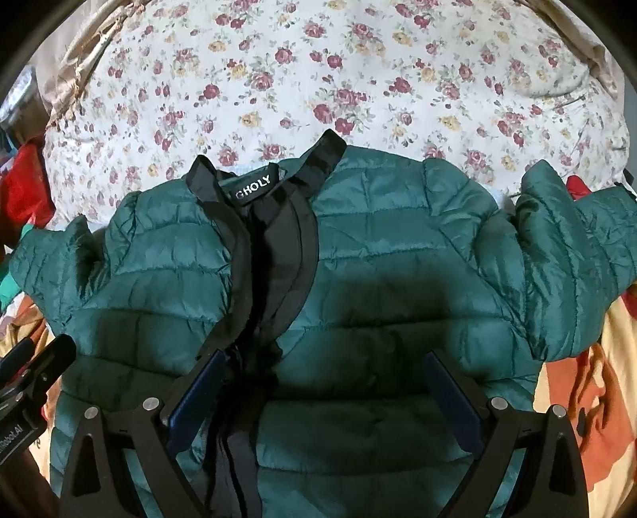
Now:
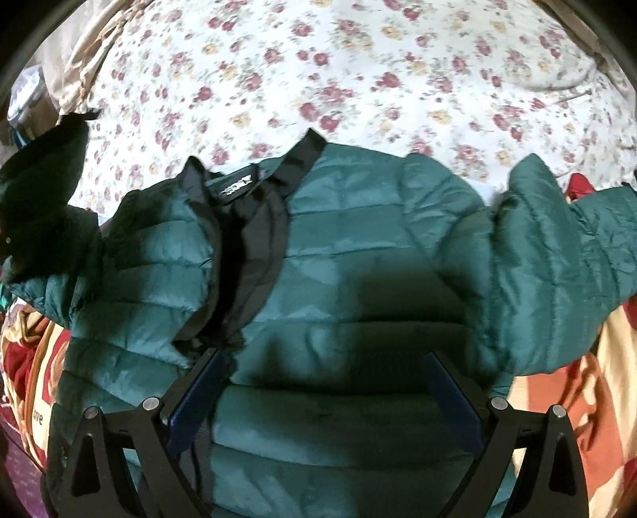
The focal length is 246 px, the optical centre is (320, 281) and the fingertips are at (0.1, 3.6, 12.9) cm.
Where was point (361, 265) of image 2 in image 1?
[401, 266]
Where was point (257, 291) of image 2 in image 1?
[290, 297]
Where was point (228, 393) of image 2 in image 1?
[269, 408]
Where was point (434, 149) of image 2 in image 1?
[446, 154]
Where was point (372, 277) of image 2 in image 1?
[414, 278]
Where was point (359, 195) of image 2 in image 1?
[386, 198]
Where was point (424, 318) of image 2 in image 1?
[468, 315]
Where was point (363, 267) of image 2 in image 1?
[403, 268]
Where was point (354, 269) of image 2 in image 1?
[394, 270]
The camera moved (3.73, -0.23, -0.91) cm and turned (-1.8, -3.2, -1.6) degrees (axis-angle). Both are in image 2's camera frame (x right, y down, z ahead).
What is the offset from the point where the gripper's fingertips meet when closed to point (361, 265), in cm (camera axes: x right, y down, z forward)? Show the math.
Match in image 1: (401, 266)
Lens distortion: small
Corrected for the turn = (401, 266) rotated by (1.8, 3.2, 1.6) degrees = (417, 260)
Disparity in x = 417 - 361 = 56 px
Pixels from centre = 417 - 320 = 97 px
Depth = (focal length · move right - pixels from centre · move ahead) / disparity = (246 · 3.73 - 97 · (-0.91)) / 56 = (917.58 - (-88.27)) / 56 = 1005.85 / 56 = 18.0 cm
Right of the camera = (x - centre x) · depth / focal length = (361 - 320) · 18.0 / 246 = 3.0 cm
Down from the camera = (y - centre y) · depth / focal length = (265 - 281) · 18.0 / 246 = -1.2 cm
Offset = (right, down, depth) - fingertips = (3.0, -1.2, 18.0) - (0.1, 3.6, 12.9) = (2.9, -4.8, 5.1) cm
Between the fingers? no
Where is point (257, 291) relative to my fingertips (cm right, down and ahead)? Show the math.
Match in image 1: (290, 297)
Lens distortion: small
Corrected for the turn = (290, 297) rotated by (1.8, 3.2, 1.6) degrees = (304, 289)
Disparity in x = 304 - 257 = 47 px
Pixels from centre = 304 - 320 = -16 px
Depth = (focal length · move right - pixels from centre · move ahead) / disparity = (246 · 3.73 - (-16) · (-0.91)) / 47 = (917.58 - 14.56) / 47 = 903.02 / 47 = 19.2 cm
Right of the camera ≈ -5.1 cm
Down from the camera ≈ 0.8 cm
Offset = (right, down, depth) - fingertips = (-5.1, 0.8, 19.2) - (0.1, 3.6, 12.9) = (-5.2, -2.8, 6.3) cm
Between the fingers? no
